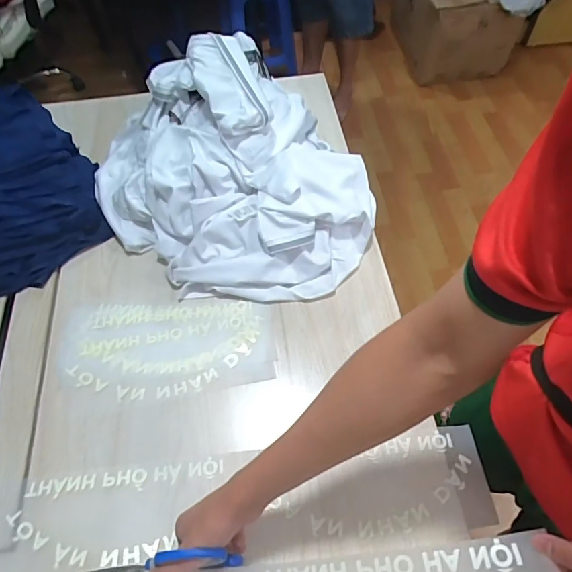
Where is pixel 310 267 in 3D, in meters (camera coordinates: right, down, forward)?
(0.038, -0.028, 0.673)

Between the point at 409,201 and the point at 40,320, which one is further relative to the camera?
the point at 409,201

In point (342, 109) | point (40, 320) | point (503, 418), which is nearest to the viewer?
point (503, 418)

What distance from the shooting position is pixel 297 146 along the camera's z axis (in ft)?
2.395

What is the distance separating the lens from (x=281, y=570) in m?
0.429

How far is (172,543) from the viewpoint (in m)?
0.498

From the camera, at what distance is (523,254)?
0.241m

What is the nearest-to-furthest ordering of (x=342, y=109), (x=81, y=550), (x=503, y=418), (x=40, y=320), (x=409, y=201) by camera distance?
(x=81, y=550)
(x=503, y=418)
(x=40, y=320)
(x=409, y=201)
(x=342, y=109)

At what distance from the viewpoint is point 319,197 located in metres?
0.664

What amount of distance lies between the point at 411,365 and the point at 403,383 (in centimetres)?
1.8

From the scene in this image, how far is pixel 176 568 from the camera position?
1.382 feet

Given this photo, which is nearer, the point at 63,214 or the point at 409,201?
the point at 63,214

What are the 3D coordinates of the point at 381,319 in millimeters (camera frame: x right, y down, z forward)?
(143, 51, 653)

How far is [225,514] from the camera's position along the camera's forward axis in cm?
41.4

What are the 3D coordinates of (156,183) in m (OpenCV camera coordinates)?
(-0.199, -0.157, 0.671)

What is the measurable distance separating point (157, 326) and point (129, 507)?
0.241m

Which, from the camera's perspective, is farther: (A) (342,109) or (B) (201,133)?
(A) (342,109)

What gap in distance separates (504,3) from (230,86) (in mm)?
2061

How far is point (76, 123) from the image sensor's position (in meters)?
1.004

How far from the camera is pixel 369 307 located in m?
0.663

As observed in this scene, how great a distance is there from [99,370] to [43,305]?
157 mm

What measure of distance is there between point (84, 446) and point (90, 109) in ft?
2.495

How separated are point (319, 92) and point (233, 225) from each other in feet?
1.806
